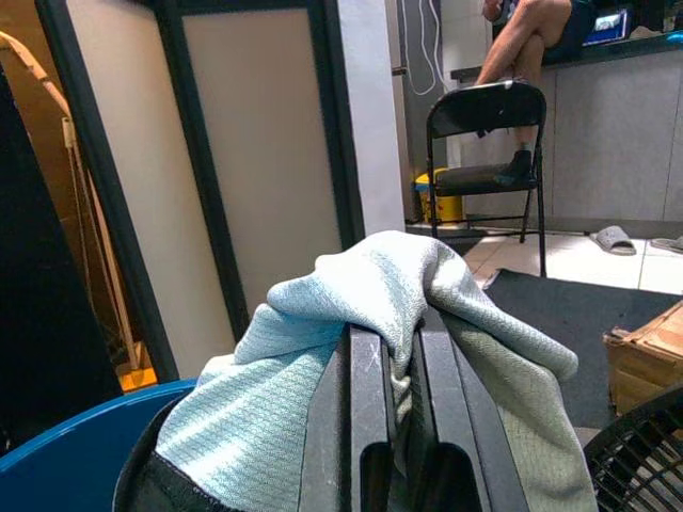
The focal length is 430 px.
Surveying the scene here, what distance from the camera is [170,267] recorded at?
0.802 m

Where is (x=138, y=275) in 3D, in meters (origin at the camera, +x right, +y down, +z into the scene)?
(-0.331, 0.038, 0.698)

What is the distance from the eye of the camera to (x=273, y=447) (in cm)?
9.6

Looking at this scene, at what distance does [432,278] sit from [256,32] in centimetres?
94.0

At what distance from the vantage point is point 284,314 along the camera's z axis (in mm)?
110

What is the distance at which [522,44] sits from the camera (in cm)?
153.1

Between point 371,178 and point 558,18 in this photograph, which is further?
point 558,18

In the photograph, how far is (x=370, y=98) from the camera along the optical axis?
3.559 ft

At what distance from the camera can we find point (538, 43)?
1548mm

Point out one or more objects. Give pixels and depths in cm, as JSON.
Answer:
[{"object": "pale blue cloth", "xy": [320, 352], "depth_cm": 10.6}]

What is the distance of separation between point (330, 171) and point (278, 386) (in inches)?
37.75

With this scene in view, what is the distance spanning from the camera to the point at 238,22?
88.1cm

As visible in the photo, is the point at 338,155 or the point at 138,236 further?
the point at 338,155

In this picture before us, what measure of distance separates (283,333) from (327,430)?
0.045m

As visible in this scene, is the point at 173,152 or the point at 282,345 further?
the point at 173,152

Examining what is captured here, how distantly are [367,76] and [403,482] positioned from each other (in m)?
1.096

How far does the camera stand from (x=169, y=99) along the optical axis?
840 millimetres

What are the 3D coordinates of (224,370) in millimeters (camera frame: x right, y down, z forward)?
(-33, 33, 119)
